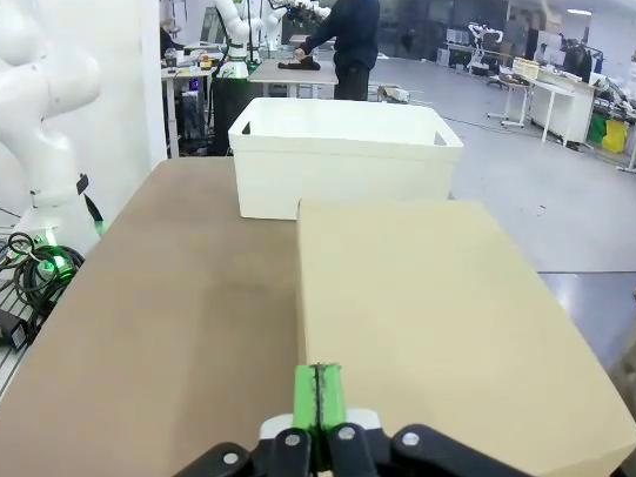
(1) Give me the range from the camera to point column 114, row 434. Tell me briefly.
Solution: Close to 0.33 m.
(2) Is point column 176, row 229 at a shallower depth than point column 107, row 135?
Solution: Yes.
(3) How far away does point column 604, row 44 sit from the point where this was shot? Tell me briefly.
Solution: Depth: 4.78 m.
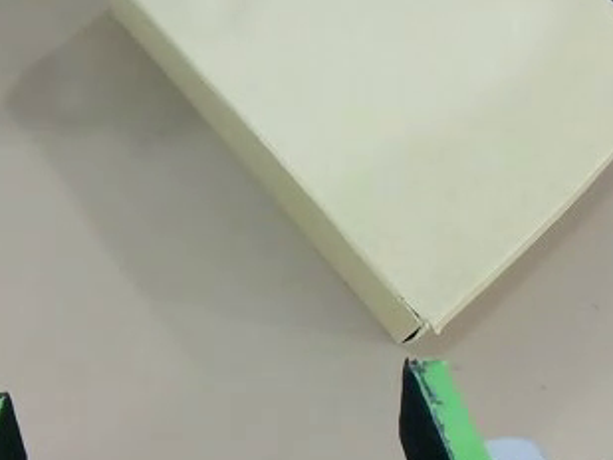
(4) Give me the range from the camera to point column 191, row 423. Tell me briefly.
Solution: Close to 0.46 m.
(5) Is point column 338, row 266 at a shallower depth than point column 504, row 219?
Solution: No.
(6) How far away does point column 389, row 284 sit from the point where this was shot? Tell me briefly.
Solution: Depth: 0.36 m.
